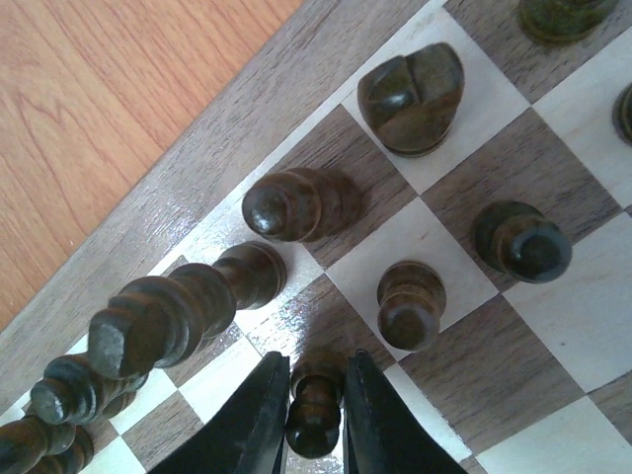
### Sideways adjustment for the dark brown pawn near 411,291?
right by 1.7 centimetres

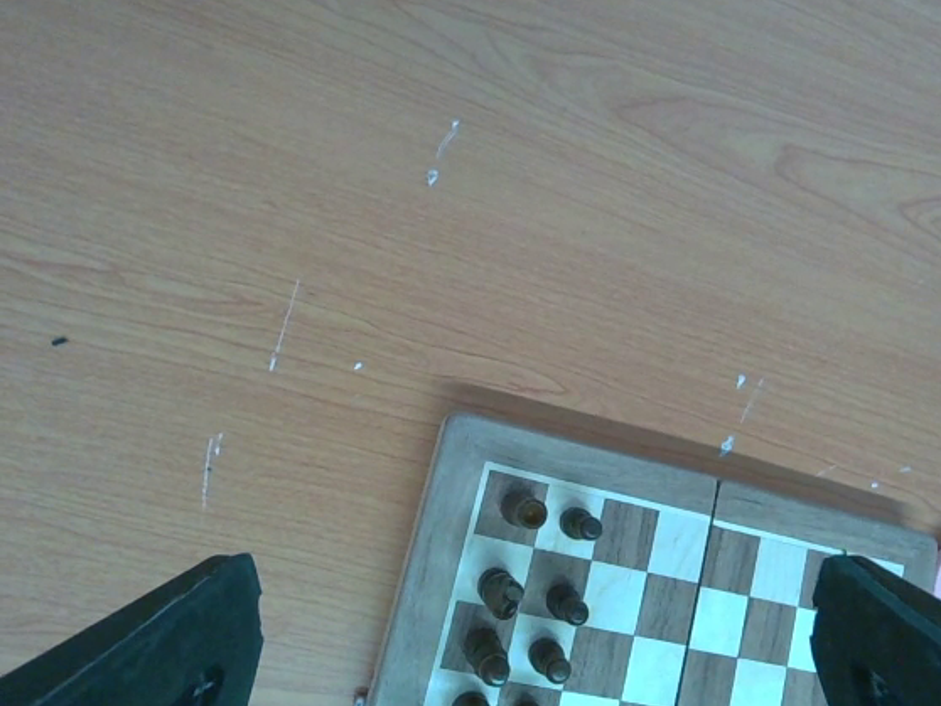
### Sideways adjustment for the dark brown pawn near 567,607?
right by 1.4 centimetres

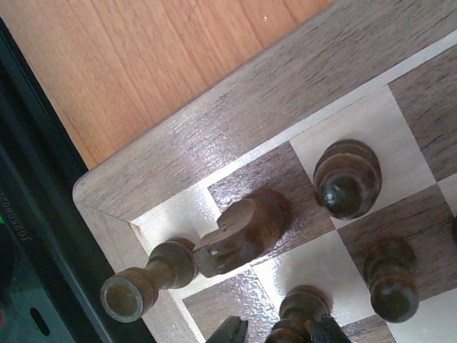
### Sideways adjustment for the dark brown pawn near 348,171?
right by 1.1 centimetres

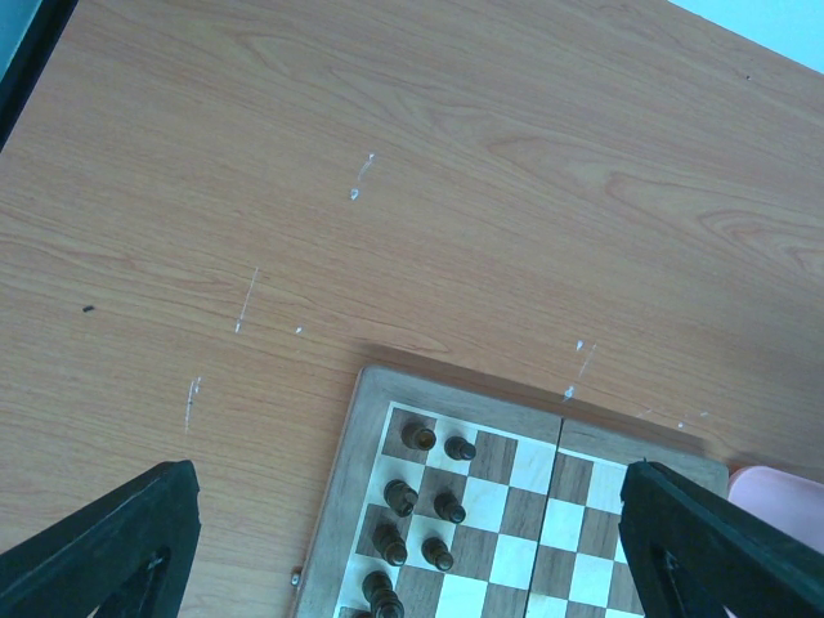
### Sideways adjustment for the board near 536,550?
right by 8.4 centimetres

